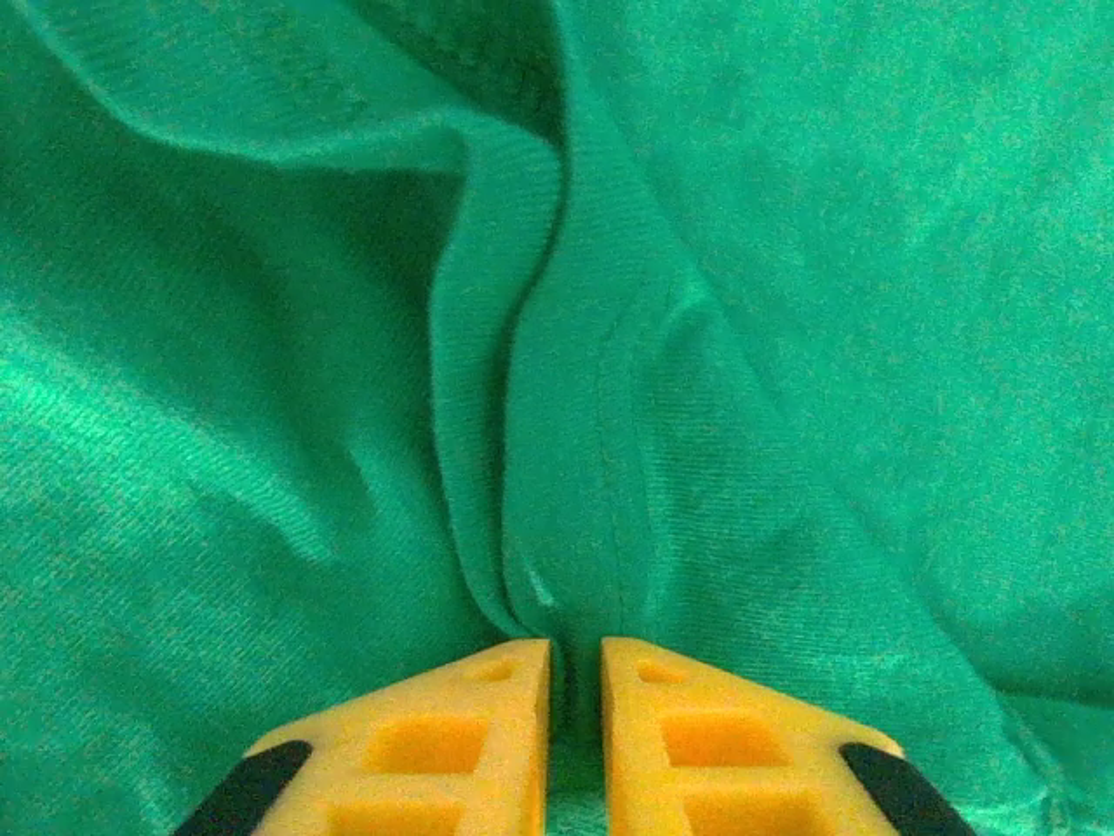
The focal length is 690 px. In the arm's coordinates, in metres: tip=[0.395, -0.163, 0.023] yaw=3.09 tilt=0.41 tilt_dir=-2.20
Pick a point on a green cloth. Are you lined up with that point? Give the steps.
Green cloth: at (442, 330)
Spot straight below the gripper: (575, 676)
Offset right in the picture ≈ -0.017 m
Offset up in the picture ≈ 0.046 m
Picture right, in the arm's axes = (cos(yaw), sin(yaw)) = (cos(3.09), sin(3.09)) = (-0.999, 0.052)
Picture up, in the arm's axes = (-sin(yaw), cos(yaw)) = (-0.052, -0.999)
Move = offset right · picture right + offset up · picture up = -0.017 · (-0.999, 0.052) + 0.046 · (-0.052, -0.999) = (0.015, -0.047) m
Target = tip + move = (0.395, -0.163) + (0.015, -0.047) = (0.410, -0.210) m
Distance to move = √(0.015² + (-0.047)²) = 0.049 m
Lined up (within 0.02 m)? 0.049 ≥ 0.02, so no
